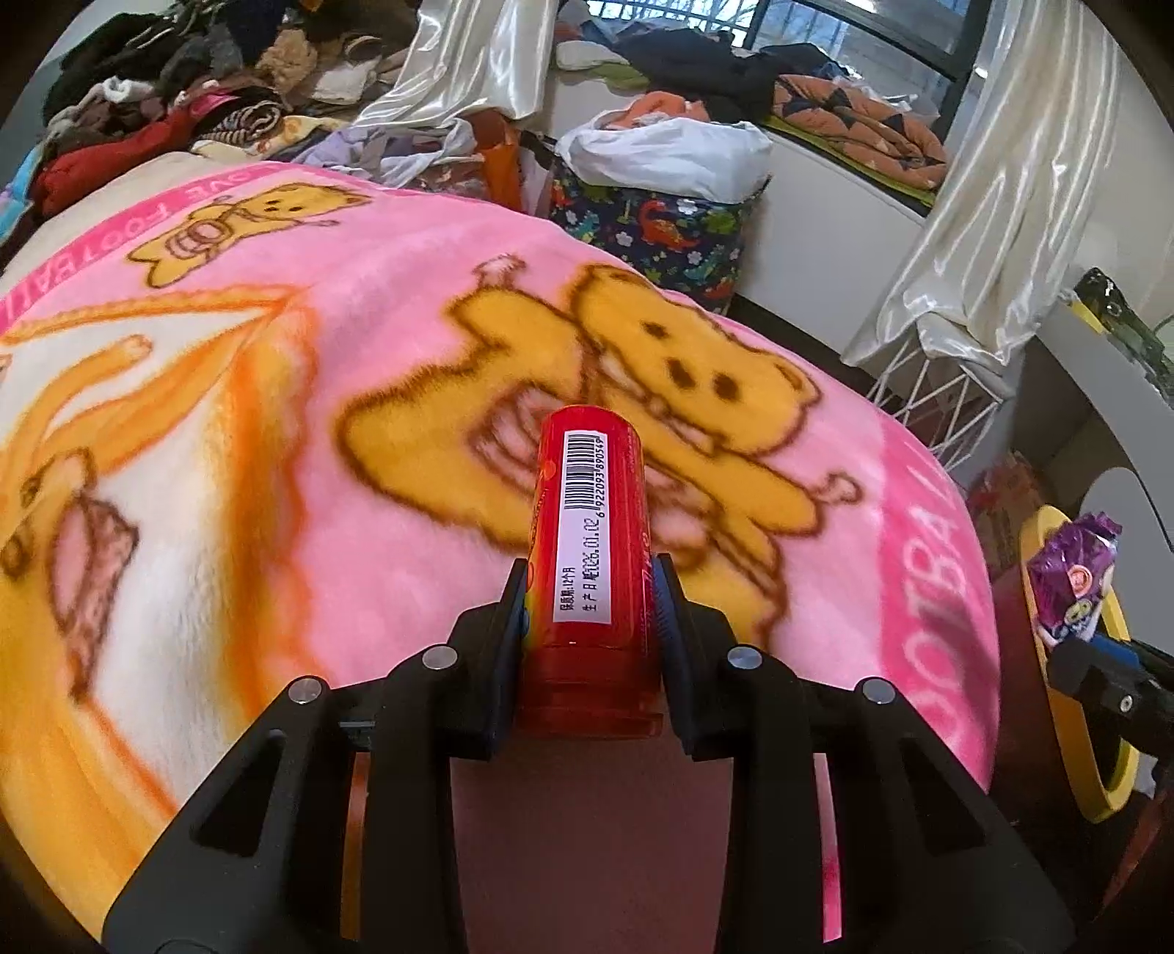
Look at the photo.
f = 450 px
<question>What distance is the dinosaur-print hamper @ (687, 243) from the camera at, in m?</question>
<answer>roughly 0.879 metres</answer>
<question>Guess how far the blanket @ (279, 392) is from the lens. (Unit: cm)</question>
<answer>roughly 12.2 centimetres</answer>
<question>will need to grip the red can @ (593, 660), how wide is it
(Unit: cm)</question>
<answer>roughly 2.8 centimetres</answer>
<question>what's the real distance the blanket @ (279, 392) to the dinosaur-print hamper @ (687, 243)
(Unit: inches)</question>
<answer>roughly 37.0 inches</answer>
